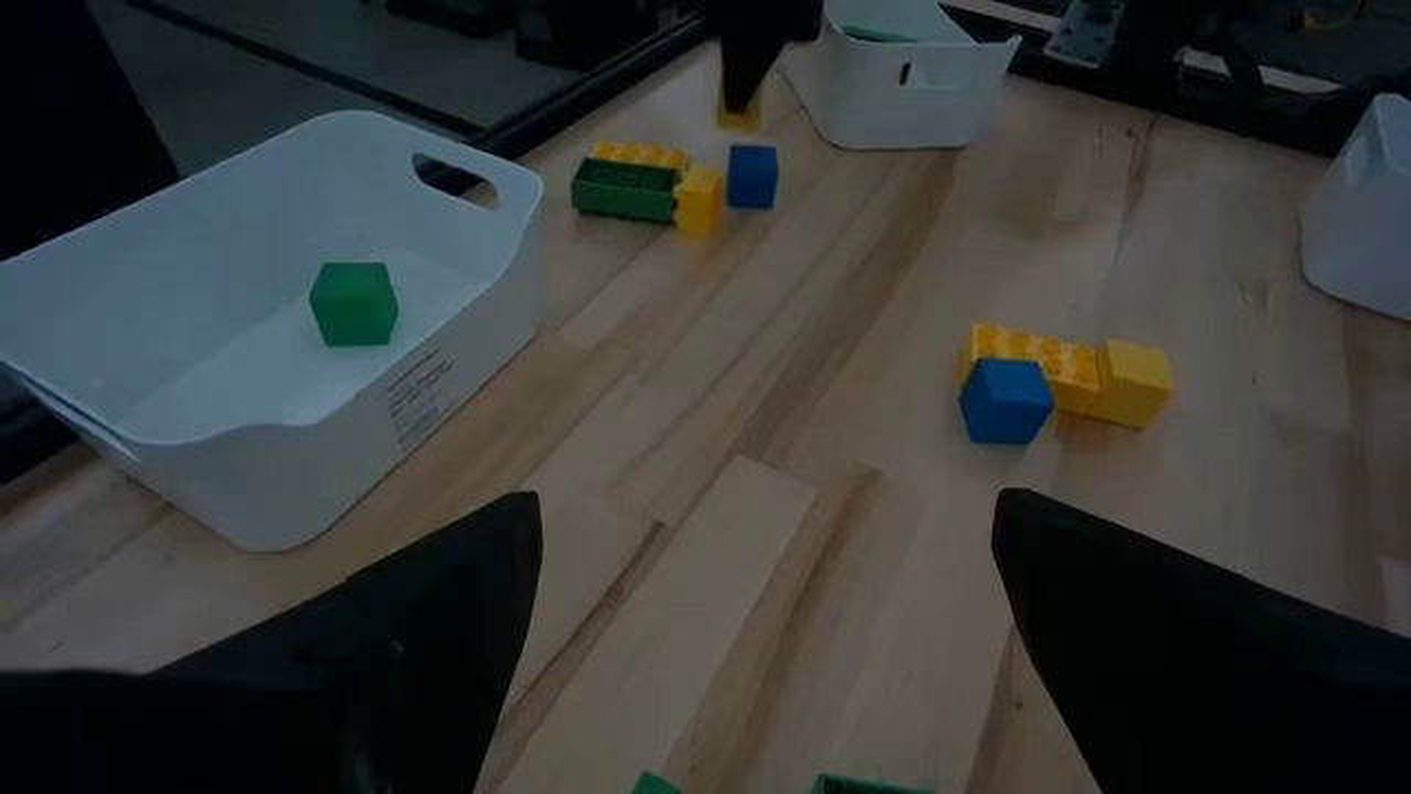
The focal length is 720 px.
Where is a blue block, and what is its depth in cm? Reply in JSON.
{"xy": [1006, 398], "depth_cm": 32.8}
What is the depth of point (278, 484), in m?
0.256
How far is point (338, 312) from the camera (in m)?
0.340
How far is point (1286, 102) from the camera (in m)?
0.600
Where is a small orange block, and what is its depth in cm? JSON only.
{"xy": [697, 190], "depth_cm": 43.2}
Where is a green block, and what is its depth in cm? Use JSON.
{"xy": [349, 296], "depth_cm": 33.6}
